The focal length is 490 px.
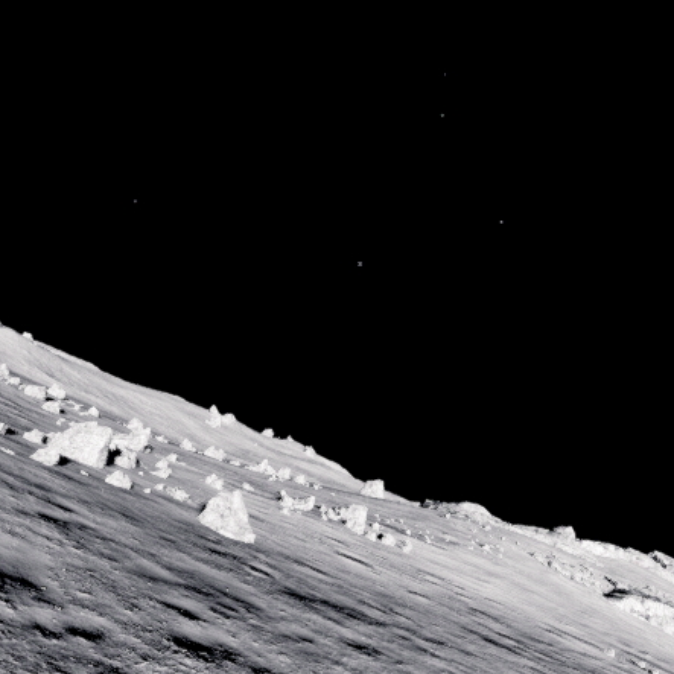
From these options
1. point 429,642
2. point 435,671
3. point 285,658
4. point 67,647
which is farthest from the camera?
point 429,642

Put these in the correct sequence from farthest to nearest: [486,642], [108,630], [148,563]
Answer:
[486,642], [148,563], [108,630]

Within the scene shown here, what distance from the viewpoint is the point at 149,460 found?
23.8 m

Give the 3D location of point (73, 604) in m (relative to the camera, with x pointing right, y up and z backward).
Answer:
(-2.99, -3.06, -5.14)

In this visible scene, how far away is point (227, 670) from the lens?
5228mm

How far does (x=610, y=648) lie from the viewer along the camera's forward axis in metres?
23.1

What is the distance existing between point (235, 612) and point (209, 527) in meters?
6.63

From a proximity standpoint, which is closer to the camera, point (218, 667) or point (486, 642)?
point (218, 667)

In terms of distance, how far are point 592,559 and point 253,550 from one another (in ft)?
201

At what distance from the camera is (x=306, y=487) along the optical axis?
4242 cm

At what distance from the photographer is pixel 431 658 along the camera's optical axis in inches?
388

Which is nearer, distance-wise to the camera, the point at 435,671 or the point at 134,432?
the point at 435,671

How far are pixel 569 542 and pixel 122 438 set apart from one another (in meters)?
64.3

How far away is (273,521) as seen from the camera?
2029 cm

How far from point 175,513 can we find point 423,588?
10937 mm

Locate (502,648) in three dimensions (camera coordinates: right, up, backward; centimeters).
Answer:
(490, -939, -1402)

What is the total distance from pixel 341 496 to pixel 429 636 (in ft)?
108

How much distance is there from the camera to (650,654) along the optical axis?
27.8 m

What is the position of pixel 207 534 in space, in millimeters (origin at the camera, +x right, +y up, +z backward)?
(-3485, -5383, -12470)

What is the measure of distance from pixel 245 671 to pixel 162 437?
37.6 meters

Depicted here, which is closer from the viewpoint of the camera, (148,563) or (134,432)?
(148,563)

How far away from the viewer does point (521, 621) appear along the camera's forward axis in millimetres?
20331

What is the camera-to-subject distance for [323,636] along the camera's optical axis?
26.7 ft
